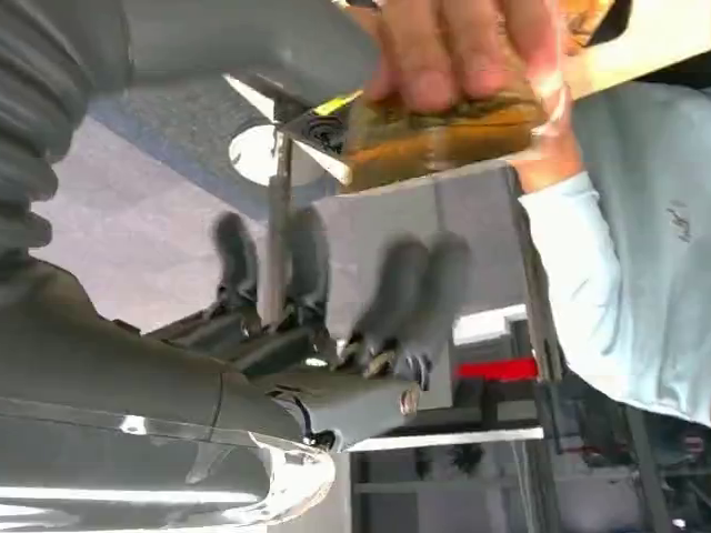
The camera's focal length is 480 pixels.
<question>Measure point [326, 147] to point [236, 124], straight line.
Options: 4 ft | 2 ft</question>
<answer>4 ft</answer>
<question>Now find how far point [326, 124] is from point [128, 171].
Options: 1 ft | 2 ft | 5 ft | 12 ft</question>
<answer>5 ft</answer>
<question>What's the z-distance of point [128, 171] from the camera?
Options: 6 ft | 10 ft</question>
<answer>6 ft</answer>
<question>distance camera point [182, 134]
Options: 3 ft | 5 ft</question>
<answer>5 ft</answer>
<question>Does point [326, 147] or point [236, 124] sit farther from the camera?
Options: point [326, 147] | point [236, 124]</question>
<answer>point [236, 124]</answer>
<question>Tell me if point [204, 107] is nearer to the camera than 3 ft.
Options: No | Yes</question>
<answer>No</answer>
